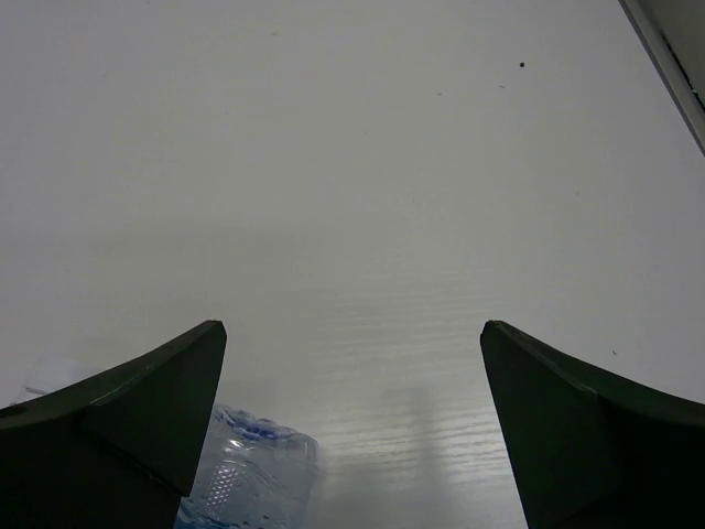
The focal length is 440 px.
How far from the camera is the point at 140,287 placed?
0.759ft

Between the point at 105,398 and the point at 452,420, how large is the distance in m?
0.16

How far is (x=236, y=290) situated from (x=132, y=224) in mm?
76

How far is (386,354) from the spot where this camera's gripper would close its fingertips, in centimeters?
7.6

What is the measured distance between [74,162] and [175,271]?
0.349 ft

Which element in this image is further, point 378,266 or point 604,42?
point 604,42

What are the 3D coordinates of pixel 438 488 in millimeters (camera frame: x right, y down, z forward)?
(35, 98, 194)

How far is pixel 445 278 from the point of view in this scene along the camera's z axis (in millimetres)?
241

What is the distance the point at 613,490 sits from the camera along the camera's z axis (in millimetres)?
75

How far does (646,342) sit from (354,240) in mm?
167

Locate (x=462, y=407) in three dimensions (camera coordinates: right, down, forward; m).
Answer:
(0.049, 0.067, 0.210)

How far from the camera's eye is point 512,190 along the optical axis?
0.27 metres

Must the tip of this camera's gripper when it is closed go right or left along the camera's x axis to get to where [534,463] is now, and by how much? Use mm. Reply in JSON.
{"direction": "right", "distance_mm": 46}

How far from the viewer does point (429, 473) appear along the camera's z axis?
0.20 meters

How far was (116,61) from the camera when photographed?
1.005ft

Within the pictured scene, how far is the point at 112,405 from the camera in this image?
8.2 centimetres

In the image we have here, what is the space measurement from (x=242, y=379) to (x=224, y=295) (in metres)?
0.05

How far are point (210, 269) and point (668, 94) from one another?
13.47 inches

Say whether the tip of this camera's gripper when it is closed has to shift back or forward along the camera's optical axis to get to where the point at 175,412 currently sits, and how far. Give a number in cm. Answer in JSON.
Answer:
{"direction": "back", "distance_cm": 4.0}

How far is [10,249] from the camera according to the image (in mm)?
238

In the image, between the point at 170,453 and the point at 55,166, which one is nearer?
the point at 170,453

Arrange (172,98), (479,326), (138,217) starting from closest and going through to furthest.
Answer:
(479,326) < (138,217) < (172,98)

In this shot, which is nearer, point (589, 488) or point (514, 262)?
point (589, 488)

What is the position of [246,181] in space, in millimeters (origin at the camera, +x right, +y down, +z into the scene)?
(-70, -54, 265)

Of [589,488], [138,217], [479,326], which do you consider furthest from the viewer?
[138,217]

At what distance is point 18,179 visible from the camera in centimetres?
25.9

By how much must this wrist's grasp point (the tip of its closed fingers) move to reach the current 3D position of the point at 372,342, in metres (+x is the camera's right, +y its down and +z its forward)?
(0.009, 0.016, 0.074)
